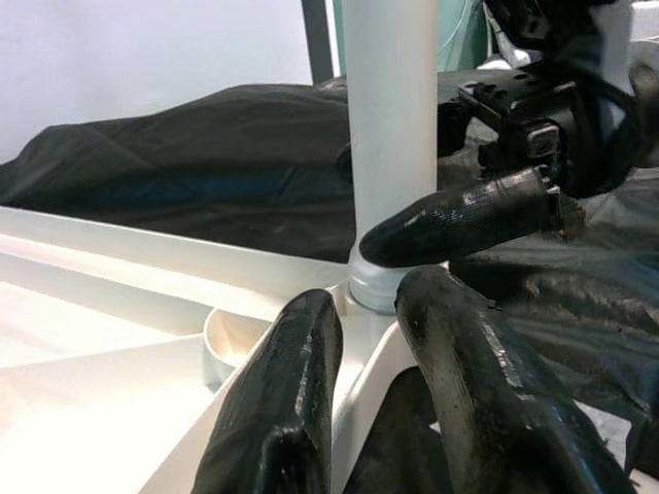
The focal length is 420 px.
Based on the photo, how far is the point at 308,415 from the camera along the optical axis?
60 millimetres

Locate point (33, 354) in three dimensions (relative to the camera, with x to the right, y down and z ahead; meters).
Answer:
(-0.177, 0.064, 0.244)

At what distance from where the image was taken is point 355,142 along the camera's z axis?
16.4cm

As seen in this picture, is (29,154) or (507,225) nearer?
(507,225)

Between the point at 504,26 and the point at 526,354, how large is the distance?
0.489ft

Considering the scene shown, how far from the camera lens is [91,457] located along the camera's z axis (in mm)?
186

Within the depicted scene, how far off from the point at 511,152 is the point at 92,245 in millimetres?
268

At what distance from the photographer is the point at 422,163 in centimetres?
15.9

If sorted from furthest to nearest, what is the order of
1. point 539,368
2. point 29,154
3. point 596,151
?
point 29,154 → point 596,151 → point 539,368

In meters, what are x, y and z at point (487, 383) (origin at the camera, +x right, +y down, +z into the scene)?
(0.022, 0.020, 0.061)

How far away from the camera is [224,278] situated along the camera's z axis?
0.230 m

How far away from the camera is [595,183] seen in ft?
0.549

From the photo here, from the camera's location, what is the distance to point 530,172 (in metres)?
0.147

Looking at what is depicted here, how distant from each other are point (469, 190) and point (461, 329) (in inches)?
3.43

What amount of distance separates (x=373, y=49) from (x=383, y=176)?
45mm

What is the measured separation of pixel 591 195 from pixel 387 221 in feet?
0.290

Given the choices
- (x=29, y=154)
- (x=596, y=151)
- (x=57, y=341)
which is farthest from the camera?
(x=29, y=154)

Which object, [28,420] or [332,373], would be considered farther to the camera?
[28,420]

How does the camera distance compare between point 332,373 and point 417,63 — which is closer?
point 332,373

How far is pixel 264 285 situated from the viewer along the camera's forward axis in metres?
0.219

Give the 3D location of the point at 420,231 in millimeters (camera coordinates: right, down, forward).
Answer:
(30, -5, 144)

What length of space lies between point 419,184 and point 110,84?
611 millimetres

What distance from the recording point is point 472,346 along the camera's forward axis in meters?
0.066
